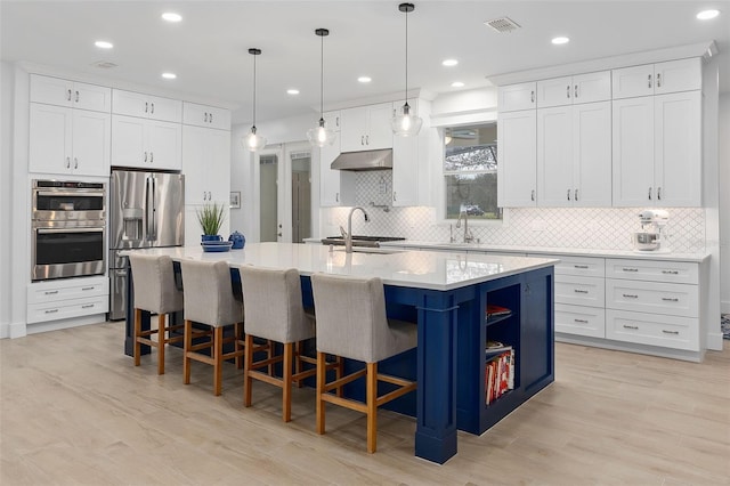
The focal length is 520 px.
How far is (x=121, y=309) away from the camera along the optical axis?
5980mm

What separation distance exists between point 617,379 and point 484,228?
269cm

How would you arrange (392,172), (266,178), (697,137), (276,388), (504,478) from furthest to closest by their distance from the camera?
(266,178), (392,172), (697,137), (276,388), (504,478)

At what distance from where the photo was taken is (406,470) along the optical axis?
2490 millimetres

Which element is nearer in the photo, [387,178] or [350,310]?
[350,310]

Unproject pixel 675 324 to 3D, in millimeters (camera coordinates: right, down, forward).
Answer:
(2668, 700, 4469)

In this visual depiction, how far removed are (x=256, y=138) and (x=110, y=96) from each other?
2291 mm

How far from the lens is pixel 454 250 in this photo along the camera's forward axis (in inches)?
231

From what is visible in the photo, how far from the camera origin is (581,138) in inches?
205

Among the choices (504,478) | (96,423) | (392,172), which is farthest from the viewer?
(392,172)

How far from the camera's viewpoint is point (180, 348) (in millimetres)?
4727

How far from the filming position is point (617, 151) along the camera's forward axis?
5008 millimetres

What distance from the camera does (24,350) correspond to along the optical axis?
4.70 metres

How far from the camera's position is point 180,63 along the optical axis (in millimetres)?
5246

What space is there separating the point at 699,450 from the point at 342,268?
215 cm

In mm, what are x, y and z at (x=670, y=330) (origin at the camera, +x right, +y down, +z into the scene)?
(2635, 753, 4496)

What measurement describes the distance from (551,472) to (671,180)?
338 centimetres

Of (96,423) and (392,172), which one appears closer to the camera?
(96,423)

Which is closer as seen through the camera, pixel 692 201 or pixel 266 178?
pixel 692 201

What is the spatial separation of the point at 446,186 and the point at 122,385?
174 inches

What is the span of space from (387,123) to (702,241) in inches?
145

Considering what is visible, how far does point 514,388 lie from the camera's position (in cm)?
331

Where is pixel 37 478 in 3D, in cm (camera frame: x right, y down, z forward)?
(-152, 109, 241)
